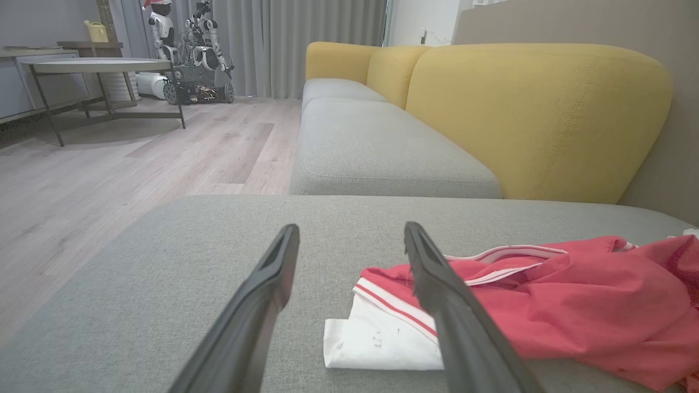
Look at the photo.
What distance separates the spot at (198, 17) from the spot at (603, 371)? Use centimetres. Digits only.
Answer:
371.5
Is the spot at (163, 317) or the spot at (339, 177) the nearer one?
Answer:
spot at (163, 317)
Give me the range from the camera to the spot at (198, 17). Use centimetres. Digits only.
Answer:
268.6
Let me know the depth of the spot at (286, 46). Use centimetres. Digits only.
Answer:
325.2
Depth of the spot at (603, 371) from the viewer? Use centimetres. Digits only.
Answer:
21.6
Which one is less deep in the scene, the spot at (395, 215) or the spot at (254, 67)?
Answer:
spot at (395, 215)
